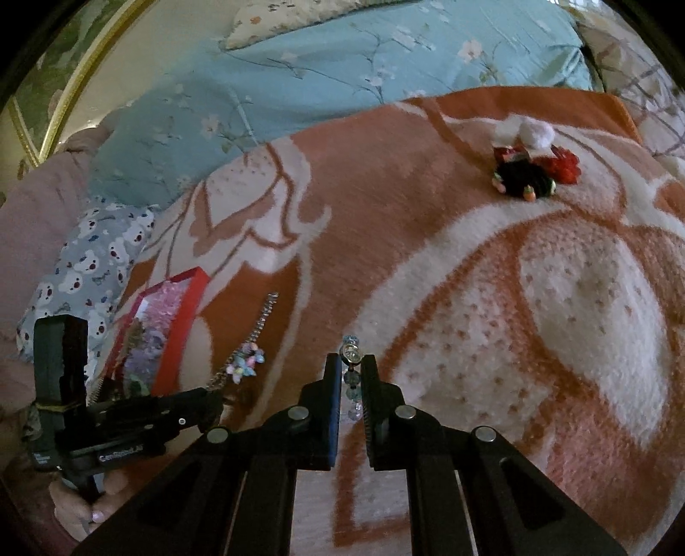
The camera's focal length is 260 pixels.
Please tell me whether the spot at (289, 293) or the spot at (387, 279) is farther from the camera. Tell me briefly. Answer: The spot at (289, 293) is farther.
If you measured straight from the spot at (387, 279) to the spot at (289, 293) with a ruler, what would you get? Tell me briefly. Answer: Close to 12.5 centimetres.
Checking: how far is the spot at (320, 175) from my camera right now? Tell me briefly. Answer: The depth is 41.6 centimetres.
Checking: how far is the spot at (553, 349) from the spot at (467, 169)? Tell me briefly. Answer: 23.4 centimetres
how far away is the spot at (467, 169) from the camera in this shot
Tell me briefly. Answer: 27.2 centimetres.
